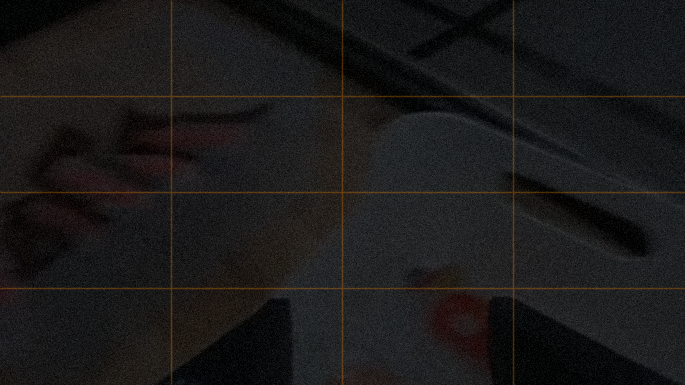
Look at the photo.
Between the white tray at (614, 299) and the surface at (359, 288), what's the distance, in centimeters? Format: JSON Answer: {"value_cm": 9.6}
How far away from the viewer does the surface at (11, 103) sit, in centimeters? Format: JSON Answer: {"value_cm": 29.1}
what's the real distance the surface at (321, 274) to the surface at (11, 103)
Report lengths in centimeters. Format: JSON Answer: {"value_cm": 19.5}
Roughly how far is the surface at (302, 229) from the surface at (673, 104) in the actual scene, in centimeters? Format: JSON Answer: {"value_cm": 167.1}
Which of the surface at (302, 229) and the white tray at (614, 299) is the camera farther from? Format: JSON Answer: {"value": "surface at (302, 229)"}
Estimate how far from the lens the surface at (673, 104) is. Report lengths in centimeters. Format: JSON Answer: {"value_cm": 162.0}
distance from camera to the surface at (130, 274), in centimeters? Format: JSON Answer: {"value_cm": 23.5}
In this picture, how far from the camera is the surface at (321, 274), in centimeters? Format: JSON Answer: {"value_cm": 21.0}
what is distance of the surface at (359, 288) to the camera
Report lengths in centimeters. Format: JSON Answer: {"value_cm": 22.7}
